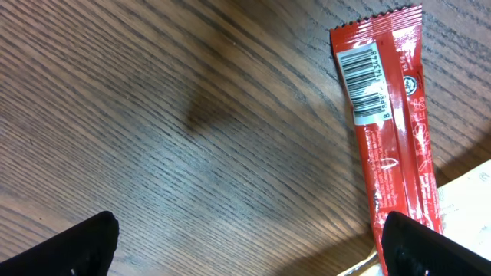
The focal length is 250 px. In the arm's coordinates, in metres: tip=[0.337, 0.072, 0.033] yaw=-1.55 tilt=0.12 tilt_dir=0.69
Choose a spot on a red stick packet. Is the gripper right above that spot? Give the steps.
Red stick packet: at (377, 42)
Going straight down, the gripper lands at: (250, 174)
Error right in the picture: about 0.052 m
Error up in the picture: about 0.067 m
Picture right, in the arm's axes = (cos(yaw), sin(yaw)) = (cos(-1.55), sin(-1.55)) = (0.021, -1.000)
Picture up, in the arm's axes = (-sin(yaw), cos(yaw)) = (1.000, 0.021)
Move = error right * picture right + error up * picture up = 0.052 * (0.021, -1.000) + 0.067 * (1.000, 0.021) = (0.068, -0.051) m
Target = tip + move = (0.337, 0.072) + (0.068, -0.051) = (0.405, 0.021) m
Length of the move = sqrt(0.068^2 + (-0.051)^2) = 0.085 m
Lined up (within 0.02 m)? 0.085 >= 0.02, so no
